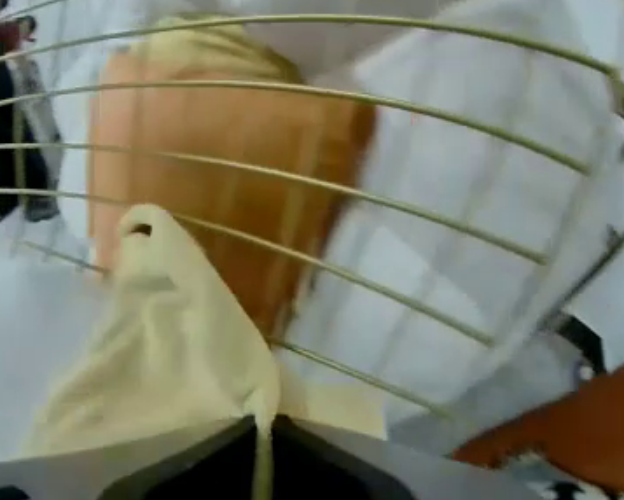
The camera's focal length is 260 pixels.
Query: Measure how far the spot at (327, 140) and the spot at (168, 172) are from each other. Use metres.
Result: About 0.177 m apart.
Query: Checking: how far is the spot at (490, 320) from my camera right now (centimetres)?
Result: Roughly 23.5 cm.
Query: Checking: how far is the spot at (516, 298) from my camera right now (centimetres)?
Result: It's roughly 21.8 cm from the lens.
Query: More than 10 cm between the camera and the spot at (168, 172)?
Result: yes
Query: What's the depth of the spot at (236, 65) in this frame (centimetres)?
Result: That's 28.3 cm.
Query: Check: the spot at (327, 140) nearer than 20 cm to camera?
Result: no
